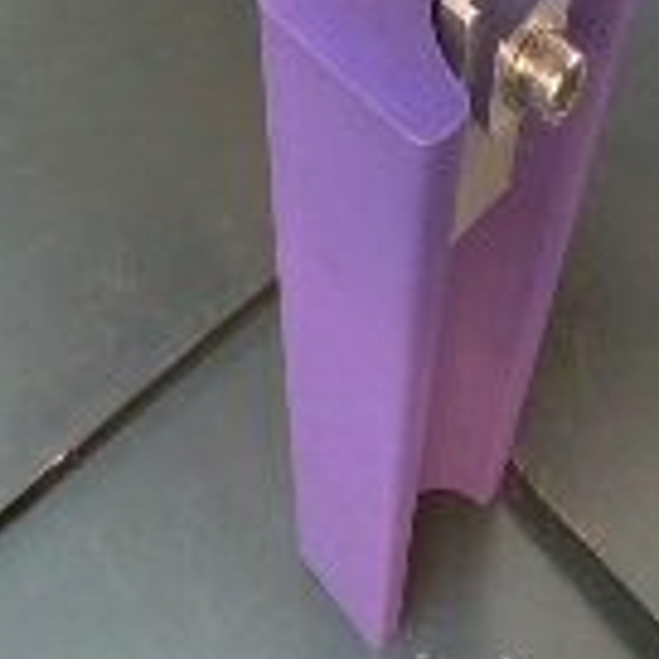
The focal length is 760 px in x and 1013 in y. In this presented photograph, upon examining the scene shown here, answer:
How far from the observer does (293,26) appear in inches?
5.04

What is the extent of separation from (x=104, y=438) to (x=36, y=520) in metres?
0.028

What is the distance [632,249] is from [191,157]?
145mm

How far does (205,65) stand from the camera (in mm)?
262

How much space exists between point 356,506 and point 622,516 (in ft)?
0.258

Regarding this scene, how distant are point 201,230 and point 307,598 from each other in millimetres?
100

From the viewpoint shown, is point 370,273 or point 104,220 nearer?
point 370,273

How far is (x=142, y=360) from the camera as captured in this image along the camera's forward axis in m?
0.256

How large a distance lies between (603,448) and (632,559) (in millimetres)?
24

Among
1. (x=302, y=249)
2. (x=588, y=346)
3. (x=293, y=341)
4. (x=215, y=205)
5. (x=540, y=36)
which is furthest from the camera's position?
(x=215, y=205)

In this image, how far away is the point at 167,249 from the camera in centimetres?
25.8

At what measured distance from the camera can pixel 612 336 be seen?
21.8 cm

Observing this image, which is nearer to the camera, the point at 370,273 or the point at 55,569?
the point at 370,273

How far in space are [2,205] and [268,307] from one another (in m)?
0.093

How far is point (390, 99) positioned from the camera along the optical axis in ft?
0.390

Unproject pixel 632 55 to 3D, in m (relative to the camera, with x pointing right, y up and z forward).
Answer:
(0.090, 0.061, 0.219)

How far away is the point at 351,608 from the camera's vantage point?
221 millimetres

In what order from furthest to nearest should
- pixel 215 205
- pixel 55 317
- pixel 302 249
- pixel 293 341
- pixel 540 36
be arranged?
pixel 215 205, pixel 55 317, pixel 293 341, pixel 302 249, pixel 540 36

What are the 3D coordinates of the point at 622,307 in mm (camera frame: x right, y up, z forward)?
(85, 5, 216)

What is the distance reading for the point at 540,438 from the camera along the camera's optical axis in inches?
9.02

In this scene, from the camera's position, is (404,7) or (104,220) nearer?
(404,7)

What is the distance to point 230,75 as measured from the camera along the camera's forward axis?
0.266m

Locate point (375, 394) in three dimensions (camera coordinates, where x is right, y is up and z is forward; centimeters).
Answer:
(1.0, -1.0, 16.3)
